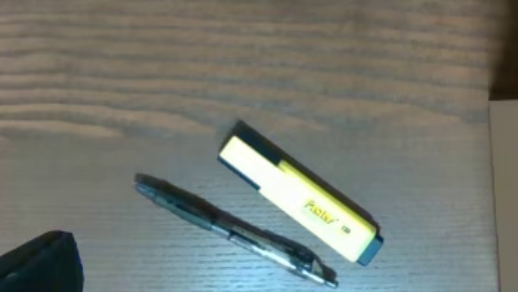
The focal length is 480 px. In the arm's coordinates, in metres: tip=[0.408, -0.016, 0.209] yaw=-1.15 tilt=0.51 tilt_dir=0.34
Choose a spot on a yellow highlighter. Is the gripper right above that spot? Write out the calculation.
Yellow highlighter: at (255, 157)
Spot straight below the gripper: (286, 159)
Gap right in the image ≈ -0.019 m
Gap up in the image ≈ 0.002 m
Image right, in the arm's axes = (cos(yaw), sin(yaw)) = (cos(-1.15), sin(-1.15)) = (0.408, -0.913)
Image up, in the arm's axes = (-sin(yaw), cos(yaw)) = (0.913, 0.408)
Move = gap right × image right + gap up × image up = -0.019 × (0.408, -0.913) + 0.002 × (0.913, 0.408) = (-0.006, 0.018) m
Goal = tip + move = (0.408, -0.016) + (-0.006, 0.018) = (0.402, 0.002) m
Length of the move = √((-0.006)² + 0.018²) = 0.019 m
Lined up (within 0.02 m)? 0.019 < 0.02, so yes
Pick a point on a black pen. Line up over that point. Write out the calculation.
Black pen: at (188, 206)
Spot straight below the gripper: (286, 159)
Gap right in the image ≈ -0.060 m
Gap up in the image ≈ -0.030 m
Image right, in the arm's axes = (cos(yaw), sin(yaw)) = (cos(-1.15), sin(-1.15)) = (0.408, -0.913)
Image up, in the arm's axes = (-sin(yaw), cos(yaw)) = (0.913, 0.408)
Move = gap right × image right + gap up × image up = -0.060 × (0.408, -0.913) + (-0.030) × (0.913, 0.408) = (-0.052, 0.043) m
Goal = tip + move = (0.408, -0.016) + (-0.052, 0.043) = (0.356, 0.027) m
Length of the move = √((-0.052)² + 0.043²) = 0.067 m
Lined up before the move (within 0.02 m)? 0.067 ≥ 0.02, so no
